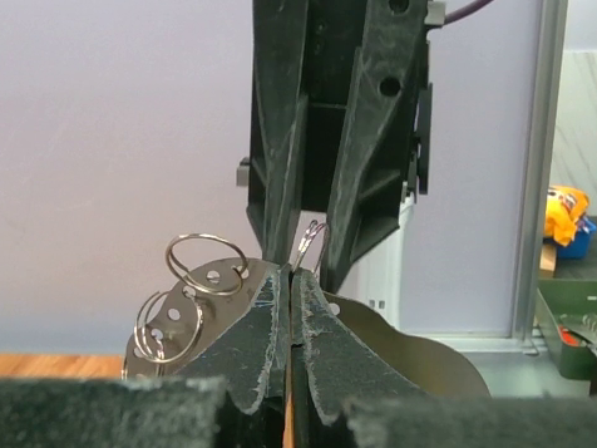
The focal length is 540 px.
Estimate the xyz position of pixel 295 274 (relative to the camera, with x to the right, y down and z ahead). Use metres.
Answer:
(-0.001, 0.013, 0.145)

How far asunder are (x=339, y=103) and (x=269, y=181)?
0.06 meters

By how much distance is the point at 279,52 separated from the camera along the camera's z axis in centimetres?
20.5

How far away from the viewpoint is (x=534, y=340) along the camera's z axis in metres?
0.86

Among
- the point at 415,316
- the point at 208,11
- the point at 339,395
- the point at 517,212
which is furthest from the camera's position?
the point at 415,316

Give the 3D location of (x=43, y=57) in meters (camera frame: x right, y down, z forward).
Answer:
(-0.381, -0.249, 0.798)

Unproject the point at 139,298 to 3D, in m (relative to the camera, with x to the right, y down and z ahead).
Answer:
(-0.269, 0.125, 0.919)

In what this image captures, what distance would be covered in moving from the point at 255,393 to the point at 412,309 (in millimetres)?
849

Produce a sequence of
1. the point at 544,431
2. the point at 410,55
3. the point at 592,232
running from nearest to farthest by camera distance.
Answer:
the point at 544,431, the point at 410,55, the point at 592,232

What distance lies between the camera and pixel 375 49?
0.20 m

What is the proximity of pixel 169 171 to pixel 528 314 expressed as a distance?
0.61m

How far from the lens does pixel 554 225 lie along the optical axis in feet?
9.63

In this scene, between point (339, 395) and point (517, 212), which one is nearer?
point (339, 395)

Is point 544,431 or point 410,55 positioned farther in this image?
point 410,55

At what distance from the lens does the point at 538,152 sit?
0.78 m

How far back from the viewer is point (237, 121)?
0.81 metres

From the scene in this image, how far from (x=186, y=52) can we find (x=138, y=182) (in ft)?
0.71

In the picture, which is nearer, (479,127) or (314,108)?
(314,108)

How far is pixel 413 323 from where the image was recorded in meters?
0.90

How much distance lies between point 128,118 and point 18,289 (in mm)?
371

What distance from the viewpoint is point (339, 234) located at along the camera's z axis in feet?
0.58

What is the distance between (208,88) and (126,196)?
0.725ft

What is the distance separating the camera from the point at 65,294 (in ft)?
3.04
